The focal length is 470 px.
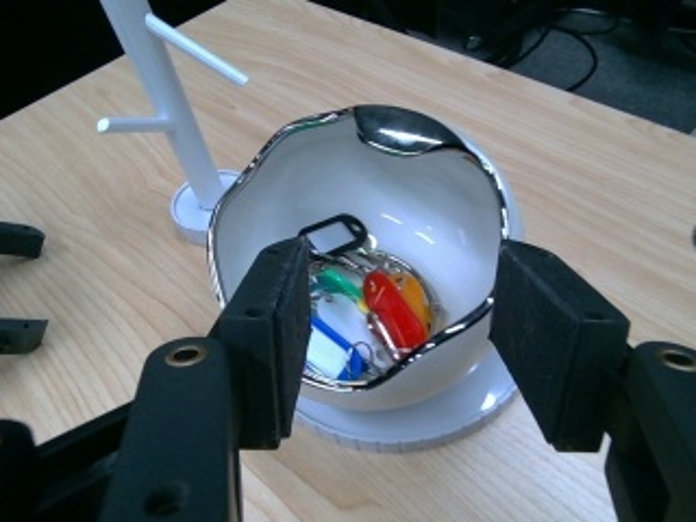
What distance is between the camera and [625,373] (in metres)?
0.071

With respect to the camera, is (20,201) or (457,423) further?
(20,201)

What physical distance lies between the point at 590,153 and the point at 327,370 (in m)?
0.252

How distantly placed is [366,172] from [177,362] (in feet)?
0.640

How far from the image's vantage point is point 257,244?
0.770 ft

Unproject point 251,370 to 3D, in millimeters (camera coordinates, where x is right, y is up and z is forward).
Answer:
(-15, -18, 76)

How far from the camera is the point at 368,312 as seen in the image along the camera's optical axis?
0.748 feet

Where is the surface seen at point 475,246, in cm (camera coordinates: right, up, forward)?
(5.9, 0.7, 21.6)

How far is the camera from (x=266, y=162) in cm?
22.6

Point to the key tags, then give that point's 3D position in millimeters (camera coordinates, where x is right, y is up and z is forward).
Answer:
(325, 229), at (-12, 17, 256)

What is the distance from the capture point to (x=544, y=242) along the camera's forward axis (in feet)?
0.952

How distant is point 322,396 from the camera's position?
0.615 ft

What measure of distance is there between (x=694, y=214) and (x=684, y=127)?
1263 mm

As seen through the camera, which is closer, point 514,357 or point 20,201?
point 514,357

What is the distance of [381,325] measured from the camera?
0.222 metres

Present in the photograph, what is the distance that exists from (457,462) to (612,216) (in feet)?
0.612

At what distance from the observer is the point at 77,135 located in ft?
1.366
